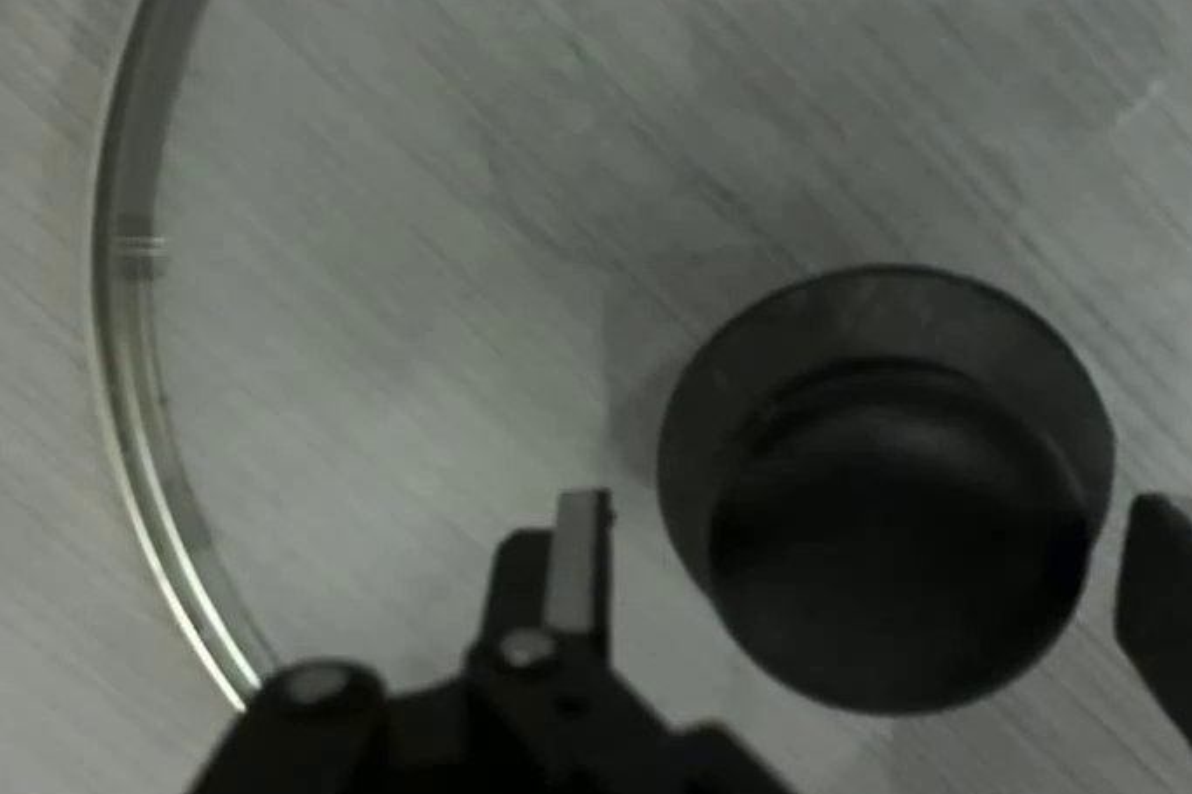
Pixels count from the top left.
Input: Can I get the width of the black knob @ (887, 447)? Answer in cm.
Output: Close to 5.9 centimeters.
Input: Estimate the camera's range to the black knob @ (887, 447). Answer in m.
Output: Around 0.154 meters.
